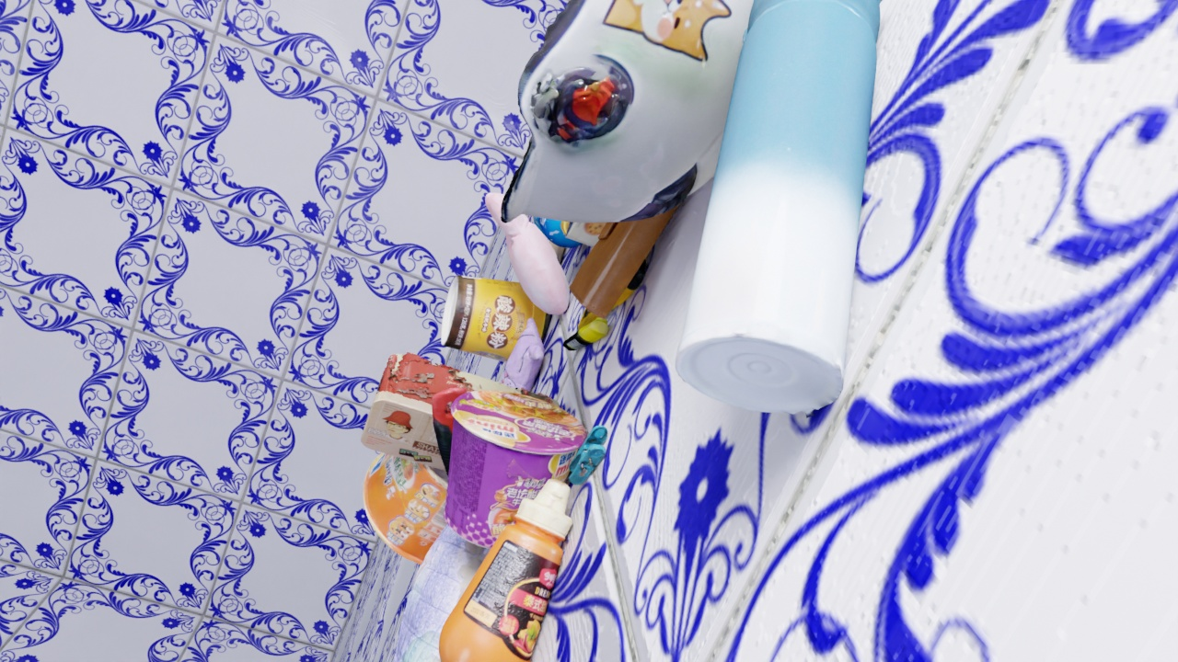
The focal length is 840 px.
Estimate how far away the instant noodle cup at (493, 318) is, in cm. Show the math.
Opposite edges: (442, 318), (545, 318)
Real size ≈ 13.3 cm
Size in pixels = 545 - 442 = 103 px
Depth = focal length * real size / size in pixels = 840 * 13.3 / 103 = 108.5 cm
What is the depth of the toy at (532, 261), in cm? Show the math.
Opposite edges: (500, 193), (551, 315)
Real size ≈ 15.2 cm
Size in pixels = sqrt((551 - 500)^2 + (315 - 193)^2) = 132 px
Depth = focal length * real size / size in pixels = 840 * 15.2 / 132 = 96.7 cm
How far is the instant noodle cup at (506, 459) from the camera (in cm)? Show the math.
Opposite edges: (488, 390), (488, 547)
Real size ≈ 12.6 cm
Size in pixels = 547 - 390 = 157 px
Depth = focal length * real size / size in pixels = 840 * 12.6 / 157 = 67.4 cm
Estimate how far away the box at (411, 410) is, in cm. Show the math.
Opposite edges: (403, 353), (518, 392)
Real size ≈ 11.2 cm
Size in pixels = sqrt((518 - 403)^2 + (392 - 353)^2) = 121 px
Depth = focal length * real size / size in pixels = 840 * 11.2 / 121 = 77.8 cm
